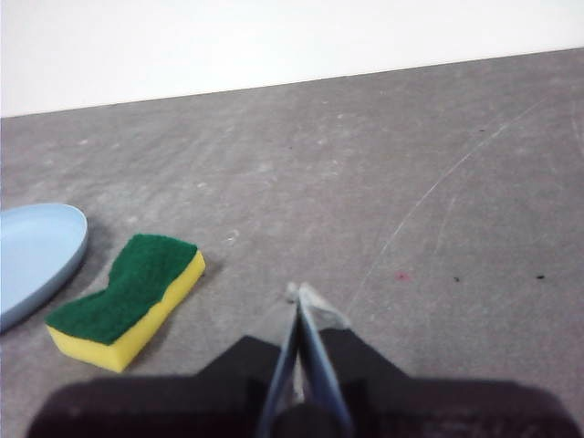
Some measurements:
Can you tell how far the sponge at (128, 297) is from the camera?
around 28.5 centimetres
How far is the table at (438, 182) away from the sponge at (128, 297)?
around 28.8 centimetres
Need the farther of the table at (438, 182) and point (155, 307) from the camera.
the table at (438, 182)
Point (3, 40) is how far from the camera?
around 82.5 centimetres
From the camera, how far is point (164, 396)?
around 5.4 centimetres
